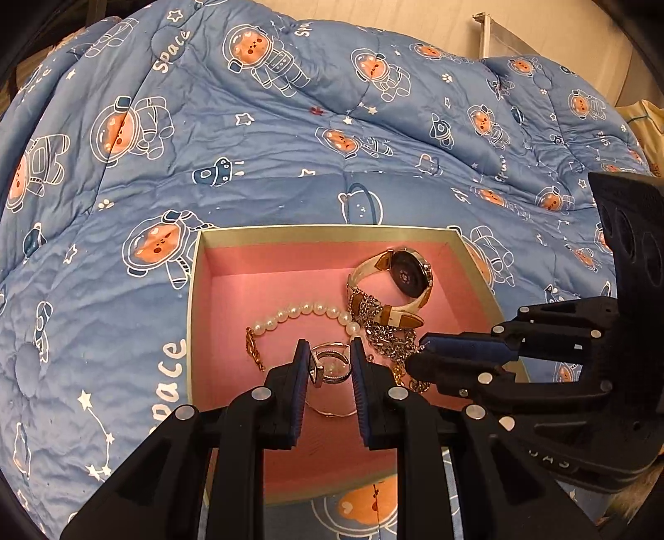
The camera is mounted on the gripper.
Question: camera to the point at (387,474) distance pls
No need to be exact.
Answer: about 9 cm

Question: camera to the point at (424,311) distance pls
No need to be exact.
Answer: about 20 cm

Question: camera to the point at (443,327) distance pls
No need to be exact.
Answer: about 19 cm

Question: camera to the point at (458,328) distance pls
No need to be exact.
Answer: about 19 cm

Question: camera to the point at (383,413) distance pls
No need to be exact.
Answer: about 7 cm

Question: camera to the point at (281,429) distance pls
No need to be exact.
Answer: about 7 cm

